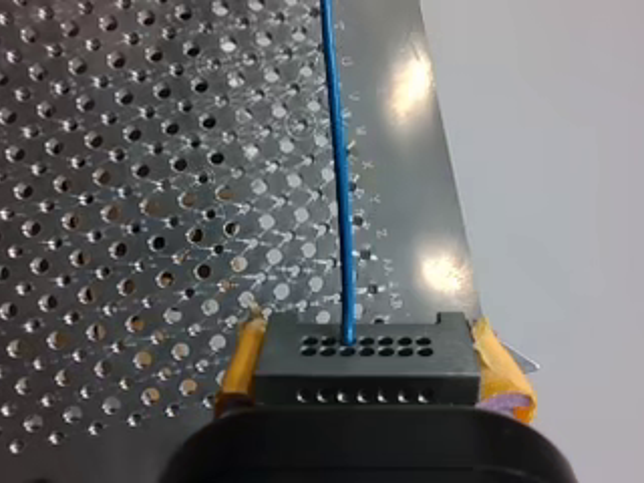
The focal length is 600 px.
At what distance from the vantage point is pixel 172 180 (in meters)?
0.335

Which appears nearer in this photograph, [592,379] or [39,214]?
[39,214]

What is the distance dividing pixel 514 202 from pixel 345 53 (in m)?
0.134

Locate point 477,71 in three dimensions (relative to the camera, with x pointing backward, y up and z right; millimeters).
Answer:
(-362, 102, 93)

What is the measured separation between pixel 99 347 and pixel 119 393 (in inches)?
1.06

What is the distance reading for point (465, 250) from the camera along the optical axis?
0.350 m

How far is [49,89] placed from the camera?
0.331 m

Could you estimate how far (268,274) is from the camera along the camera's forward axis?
338 mm

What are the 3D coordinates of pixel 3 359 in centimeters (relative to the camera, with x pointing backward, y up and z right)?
(-32.3, -6.1, -16.5)

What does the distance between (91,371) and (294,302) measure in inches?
4.42

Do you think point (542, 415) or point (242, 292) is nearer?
point (242, 292)

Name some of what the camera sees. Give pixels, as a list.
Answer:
- blue cable [343,182]

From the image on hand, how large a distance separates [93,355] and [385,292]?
161 millimetres

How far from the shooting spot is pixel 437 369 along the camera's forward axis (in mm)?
104

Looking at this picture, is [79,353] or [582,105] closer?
[79,353]

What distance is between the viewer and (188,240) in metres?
0.334

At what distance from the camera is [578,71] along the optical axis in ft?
1.213

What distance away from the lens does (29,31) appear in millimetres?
331
